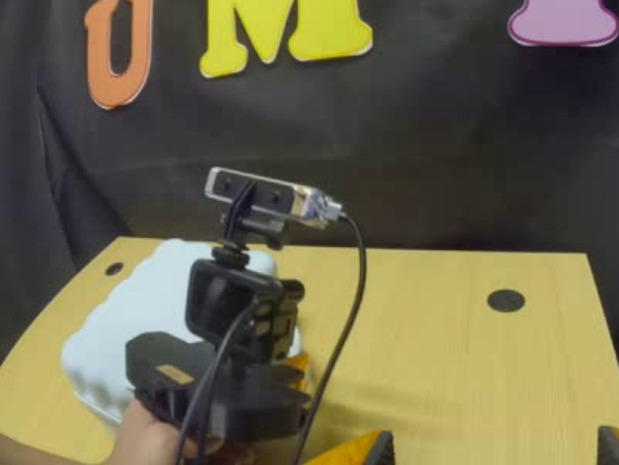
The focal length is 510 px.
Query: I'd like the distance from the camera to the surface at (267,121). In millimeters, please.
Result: About 942 mm
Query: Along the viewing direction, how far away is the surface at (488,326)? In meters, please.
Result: About 0.706 m
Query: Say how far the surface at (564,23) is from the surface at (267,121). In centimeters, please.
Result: About 55.2 cm
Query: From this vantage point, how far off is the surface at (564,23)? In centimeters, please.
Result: About 66.1 cm
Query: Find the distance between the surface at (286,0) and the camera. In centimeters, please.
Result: About 82.3 cm
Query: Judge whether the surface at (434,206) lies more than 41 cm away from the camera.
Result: Yes
